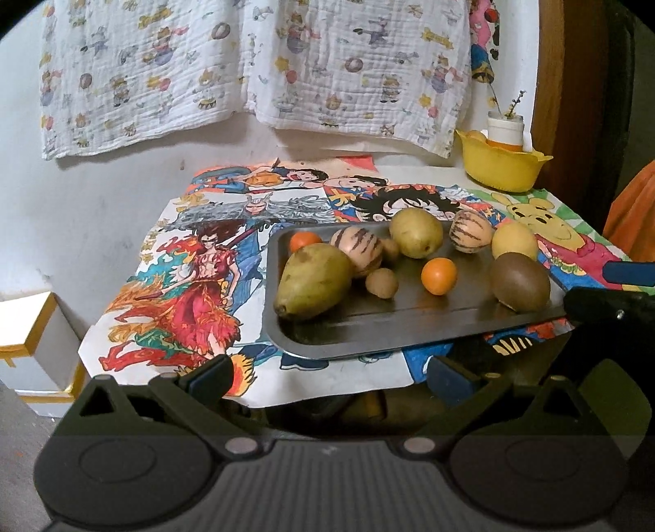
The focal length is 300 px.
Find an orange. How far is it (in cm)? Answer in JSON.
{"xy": [440, 272], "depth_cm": 25.9}
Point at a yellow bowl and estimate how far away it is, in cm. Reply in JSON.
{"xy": [499, 169], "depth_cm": 50.2}
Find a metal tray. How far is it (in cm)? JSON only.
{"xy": [364, 324], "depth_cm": 24.7}
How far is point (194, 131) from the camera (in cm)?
52.0
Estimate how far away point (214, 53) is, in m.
0.41
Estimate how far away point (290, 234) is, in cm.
35.2
